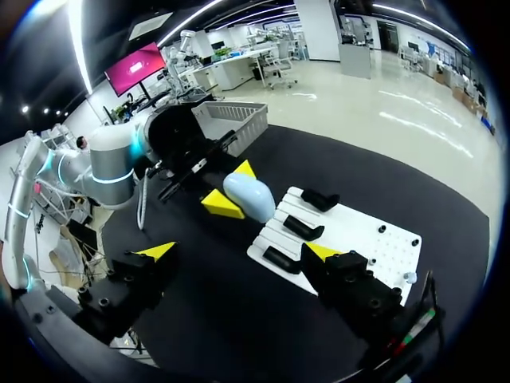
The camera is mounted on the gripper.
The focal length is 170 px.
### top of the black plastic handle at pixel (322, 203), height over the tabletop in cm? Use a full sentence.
The top of the black plastic handle at pixel (322, 203) is 3.7 centimetres above the tabletop.

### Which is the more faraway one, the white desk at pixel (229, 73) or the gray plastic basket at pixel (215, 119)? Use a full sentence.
When the white desk at pixel (229, 73) and the gray plastic basket at pixel (215, 119) are compared by camera distance, the farther is the white desk.

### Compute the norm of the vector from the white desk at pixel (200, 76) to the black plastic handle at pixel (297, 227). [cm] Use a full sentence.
Going straight from the white desk at pixel (200, 76) to the black plastic handle at pixel (297, 227) covers 412.0 centimetres.

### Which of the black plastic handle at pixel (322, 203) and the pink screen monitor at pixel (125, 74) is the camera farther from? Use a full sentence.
Measured from the camera, the farther of the black plastic handle at pixel (322, 203) and the pink screen monitor at pixel (125, 74) is the pink screen monitor.

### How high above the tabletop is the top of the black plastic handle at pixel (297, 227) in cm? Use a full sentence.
Measured up from the tabletop, the highest point of the black plastic handle at pixel (297, 227) is at 3.6 centimetres.

